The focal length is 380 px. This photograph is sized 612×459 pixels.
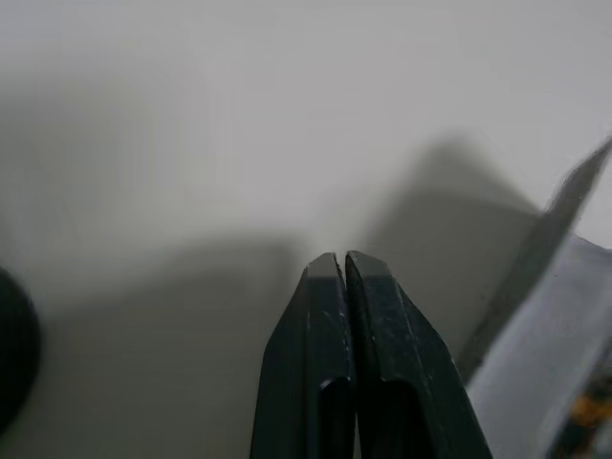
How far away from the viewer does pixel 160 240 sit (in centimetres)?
11.2

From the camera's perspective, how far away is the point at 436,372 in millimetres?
60

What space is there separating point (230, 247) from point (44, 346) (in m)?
0.06

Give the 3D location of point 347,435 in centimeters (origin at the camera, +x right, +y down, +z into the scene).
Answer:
(0.7, 3.3, 6.0)

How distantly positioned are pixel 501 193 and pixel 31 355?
0.517 feet

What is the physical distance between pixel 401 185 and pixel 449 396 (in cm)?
8.9

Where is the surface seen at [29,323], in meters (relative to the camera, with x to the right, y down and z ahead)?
(-0.072, 0.024, 0.098)

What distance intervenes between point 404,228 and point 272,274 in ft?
0.16

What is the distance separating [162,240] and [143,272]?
1.0cm

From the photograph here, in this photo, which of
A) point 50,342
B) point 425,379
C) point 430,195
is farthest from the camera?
point 430,195

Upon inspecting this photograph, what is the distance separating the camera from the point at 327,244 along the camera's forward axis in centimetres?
12.2

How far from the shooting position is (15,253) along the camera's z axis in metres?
0.10

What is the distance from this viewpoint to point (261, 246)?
0.12 metres

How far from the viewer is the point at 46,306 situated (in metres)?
0.10

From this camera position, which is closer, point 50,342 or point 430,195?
point 50,342

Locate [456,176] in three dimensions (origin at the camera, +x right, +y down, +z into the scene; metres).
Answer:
(0.056, -0.021, 0.140)

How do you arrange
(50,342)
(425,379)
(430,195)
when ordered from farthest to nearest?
1. (430,195)
2. (50,342)
3. (425,379)

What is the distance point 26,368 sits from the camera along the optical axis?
9.6 cm

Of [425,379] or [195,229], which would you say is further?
[195,229]

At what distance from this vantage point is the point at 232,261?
0.11 m

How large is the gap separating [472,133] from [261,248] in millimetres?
96

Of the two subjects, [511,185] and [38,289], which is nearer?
[38,289]

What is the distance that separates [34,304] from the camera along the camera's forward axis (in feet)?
0.34
